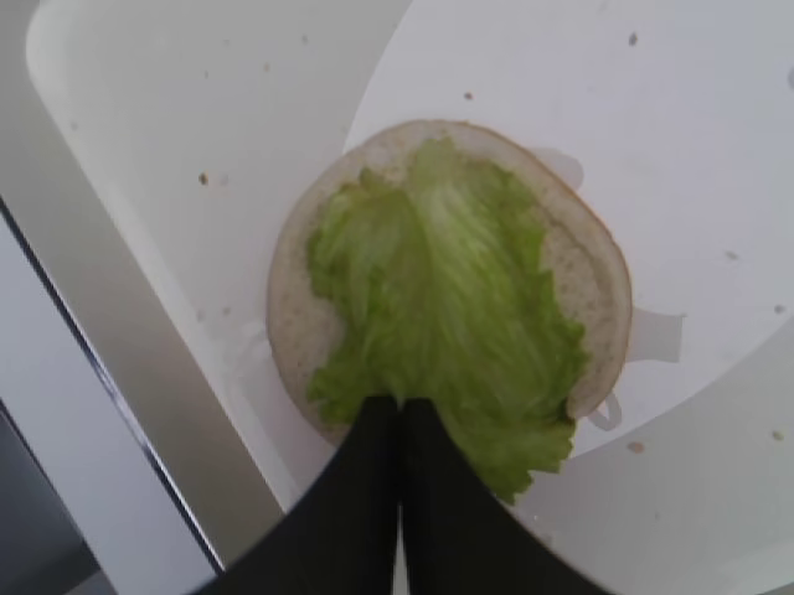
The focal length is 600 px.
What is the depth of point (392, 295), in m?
0.13
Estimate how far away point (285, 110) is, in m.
0.16
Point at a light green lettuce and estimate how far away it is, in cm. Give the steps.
Pixel: (426, 263)
Edges: (309, 247), (583, 366)
Span in pixels = √((583 − 309)² + (366 − 247)²) = 299 px
True span ≈ 7.1 cm
Depth = focal length × true span / span in pixels = 600 × 7.1 / 299 = 14.2 cm
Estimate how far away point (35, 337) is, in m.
0.19
